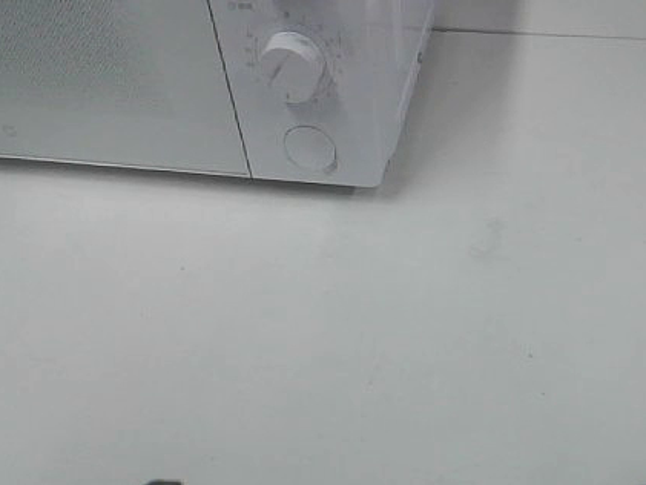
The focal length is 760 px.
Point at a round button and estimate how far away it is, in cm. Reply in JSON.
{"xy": [309, 146], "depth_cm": 50.0}
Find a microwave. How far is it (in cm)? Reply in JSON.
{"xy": [289, 91], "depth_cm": 45.4}
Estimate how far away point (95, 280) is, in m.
0.500
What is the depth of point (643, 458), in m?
0.397
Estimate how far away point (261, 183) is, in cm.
55.6
